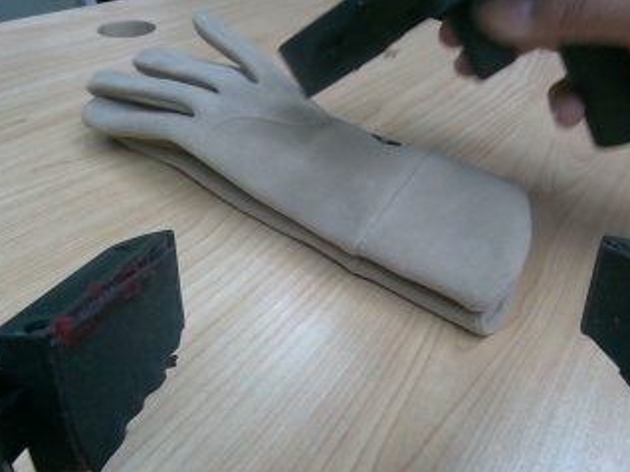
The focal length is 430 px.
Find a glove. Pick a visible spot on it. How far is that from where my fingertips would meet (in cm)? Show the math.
Where the fingertips would meet: at (379, 264), depth ≈ 11.4 cm
Glove: at (417, 221), depth ≈ 17.8 cm
Ahead = object depth - fingertip depth = 17.8 - 11.4 = 6.4 cm
Right of the fingertips ≈ 2.1 cm
Down from the fingertips ≈ -1.4 cm
Total distance = √(ahead² + right² + down²) = √(6.4² + 2.1² + (-1.4)²) = 6.9 cm
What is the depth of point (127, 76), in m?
0.225
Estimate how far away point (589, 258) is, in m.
0.204
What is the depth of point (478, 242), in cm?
17.2
